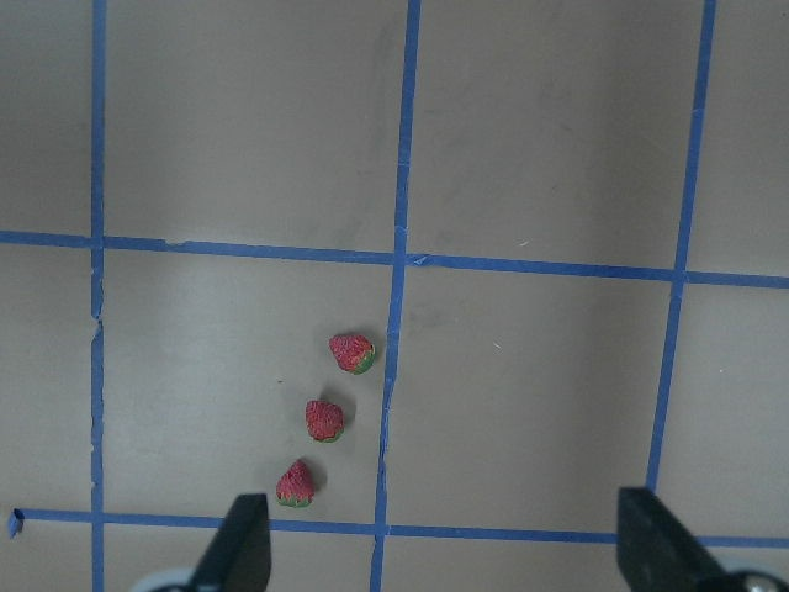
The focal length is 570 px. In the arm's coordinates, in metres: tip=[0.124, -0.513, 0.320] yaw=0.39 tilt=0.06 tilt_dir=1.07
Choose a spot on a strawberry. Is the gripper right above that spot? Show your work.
Strawberry: at (354, 352)
Spot straight below the gripper: (398, 340)
Error right in the image ≈ -0.036 m
Error up in the image ≈ -0.004 m
Image right, in the arm's axes = (cos(yaw), sin(yaw)) = (cos(0.39), sin(0.39)) = (0.925, 0.380)
Image up, in the arm's axes = (-sin(yaw), cos(yaw)) = (-0.380, 0.925)
Move = error right · image right + error up · image up = -0.036 · (0.925, 0.380) + (-0.004) · (-0.380, 0.925) = (-0.032, -0.017) m
New position = tip + move = (0.124, -0.513) + (-0.032, -0.017) = (0.092, -0.530) m
Distance to move = √((-0.032)² + (-0.017)²) = 0.036 m
Lined up (within 0.02 m)? 0.036 ≥ 0.02, so no
